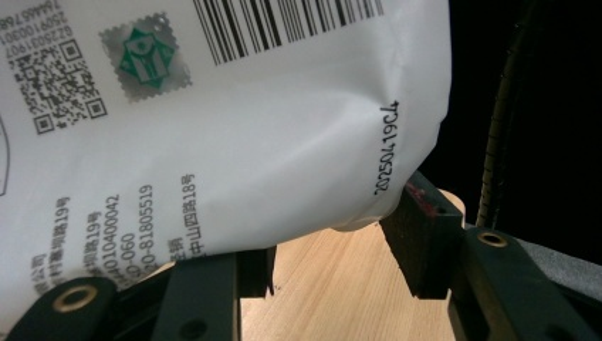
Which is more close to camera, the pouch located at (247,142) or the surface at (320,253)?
pouch located at (247,142)
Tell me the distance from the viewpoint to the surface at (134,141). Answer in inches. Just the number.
2.7
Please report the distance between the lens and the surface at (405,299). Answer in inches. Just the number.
8.8
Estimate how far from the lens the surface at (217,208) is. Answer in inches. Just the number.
2.5
